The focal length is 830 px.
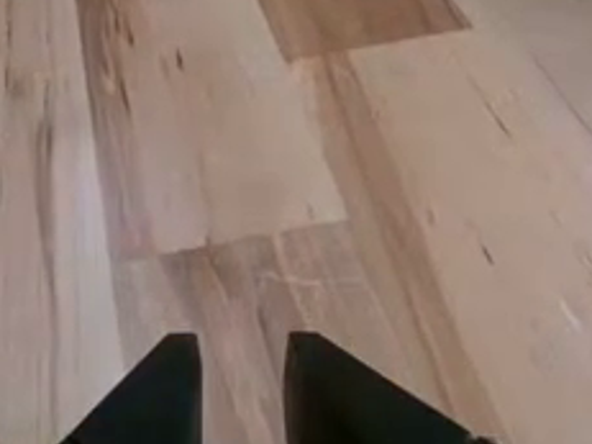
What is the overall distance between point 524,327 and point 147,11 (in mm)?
118

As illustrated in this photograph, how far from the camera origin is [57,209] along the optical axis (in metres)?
0.157

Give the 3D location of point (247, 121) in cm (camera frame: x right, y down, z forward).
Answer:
(-1.1, -2.1, 17.4)

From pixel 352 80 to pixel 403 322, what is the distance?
0.064 m

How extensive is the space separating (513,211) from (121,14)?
0.105 meters

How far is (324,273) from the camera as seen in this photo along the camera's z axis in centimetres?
14.7

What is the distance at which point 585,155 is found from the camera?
0.550 ft

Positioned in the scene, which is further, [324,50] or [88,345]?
[324,50]

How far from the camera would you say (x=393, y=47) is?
0.628 ft

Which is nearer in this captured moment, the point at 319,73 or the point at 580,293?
the point at 580,293

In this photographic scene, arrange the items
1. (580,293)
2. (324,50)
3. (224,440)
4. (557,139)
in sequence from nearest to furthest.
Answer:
(224,440) → (580,293) → (557,139) → (324,50)

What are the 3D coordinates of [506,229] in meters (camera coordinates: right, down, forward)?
(0.036, 0.001, 0.154)

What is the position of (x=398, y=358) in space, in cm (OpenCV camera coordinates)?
(1.6, 2.1, 13.5)

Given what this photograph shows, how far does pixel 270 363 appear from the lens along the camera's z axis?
0.439 ft

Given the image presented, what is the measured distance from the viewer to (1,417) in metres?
0.126

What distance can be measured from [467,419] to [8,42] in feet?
0.449

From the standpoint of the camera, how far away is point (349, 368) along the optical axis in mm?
94

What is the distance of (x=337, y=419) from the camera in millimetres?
82

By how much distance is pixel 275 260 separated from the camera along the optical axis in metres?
0.149

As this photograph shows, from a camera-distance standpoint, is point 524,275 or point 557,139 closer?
point 524,275

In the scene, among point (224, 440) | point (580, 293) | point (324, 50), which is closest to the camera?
point (224, 440)

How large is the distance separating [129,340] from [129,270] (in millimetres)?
15
